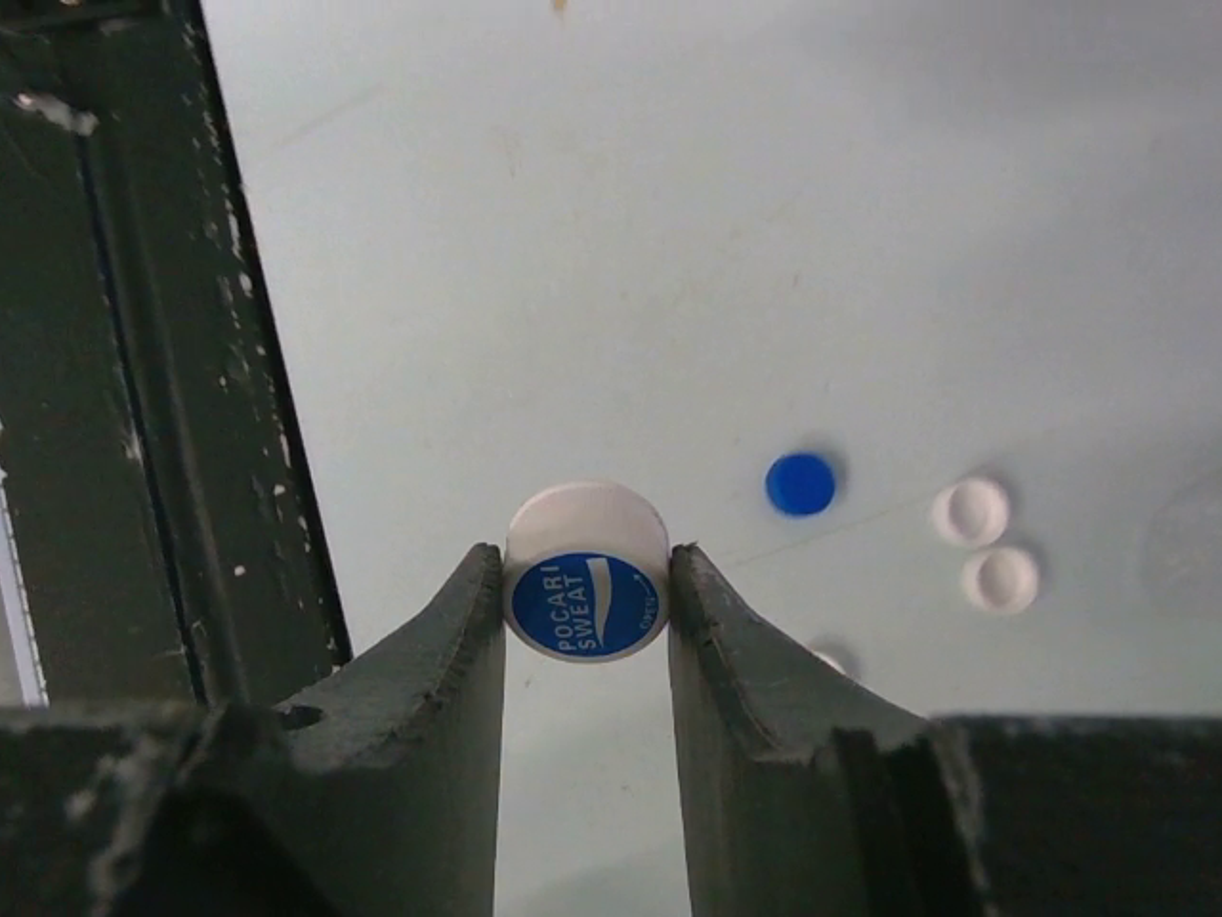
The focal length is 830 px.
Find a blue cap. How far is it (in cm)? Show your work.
Location: (802, 486)
Opposite edges: (766, 484), (835, 484)
Size in the image = 835 - 766 = 69 px
True size ≈ 3.2 cm
Distance = focal length · true size / size in the image = 830 · 3.2 / 69 = 38.5 cm
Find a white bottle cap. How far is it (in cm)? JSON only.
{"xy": [589, 543], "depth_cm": 12.6}
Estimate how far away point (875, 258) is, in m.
0.404
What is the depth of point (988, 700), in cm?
38.9
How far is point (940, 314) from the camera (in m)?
0.405
